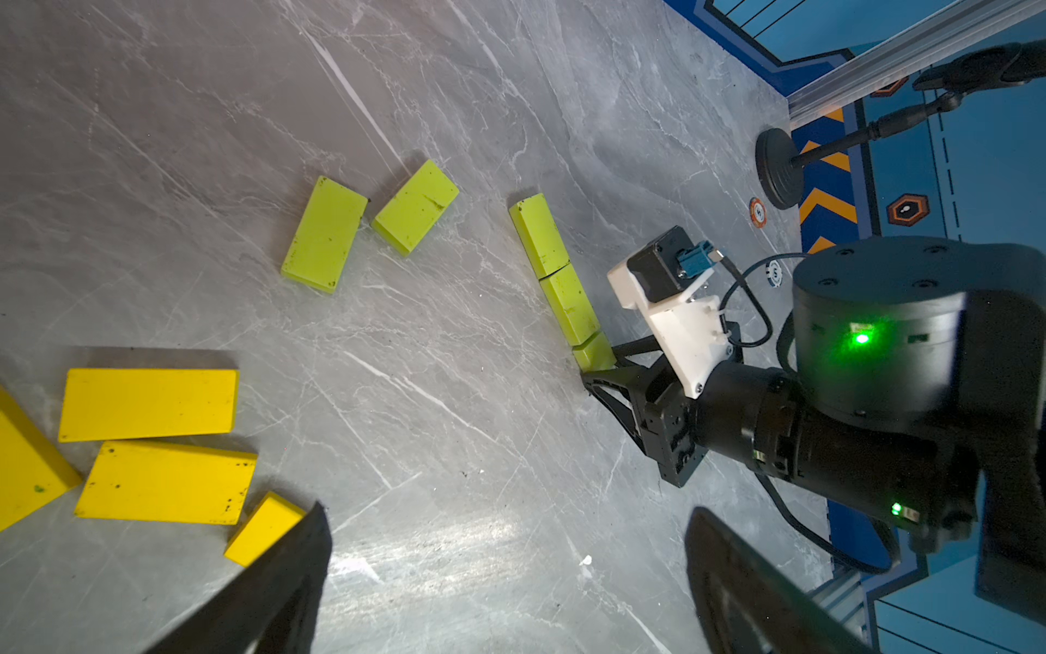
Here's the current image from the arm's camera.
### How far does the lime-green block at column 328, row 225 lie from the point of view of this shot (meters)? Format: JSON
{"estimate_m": 0.219}

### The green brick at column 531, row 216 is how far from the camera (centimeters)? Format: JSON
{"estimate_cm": 29.7}

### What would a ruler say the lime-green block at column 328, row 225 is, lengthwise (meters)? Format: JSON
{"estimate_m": 0.060}

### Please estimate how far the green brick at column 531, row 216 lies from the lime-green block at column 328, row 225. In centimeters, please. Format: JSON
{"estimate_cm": 15.0}

